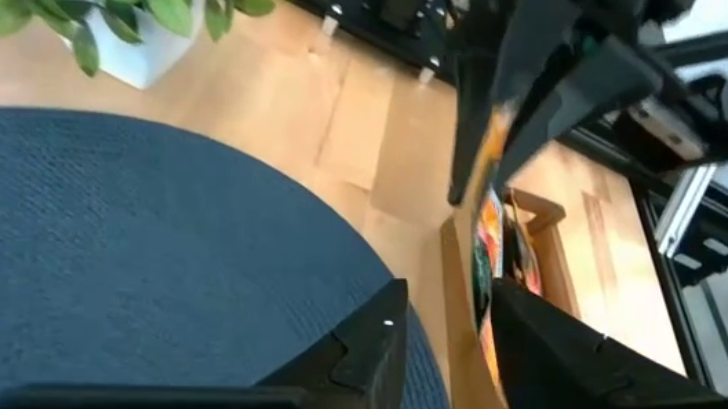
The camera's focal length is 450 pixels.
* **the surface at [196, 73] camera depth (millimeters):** 338
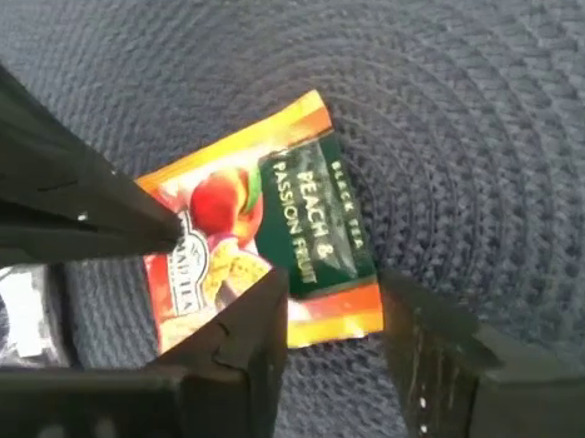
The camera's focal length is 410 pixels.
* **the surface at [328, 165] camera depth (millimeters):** 111
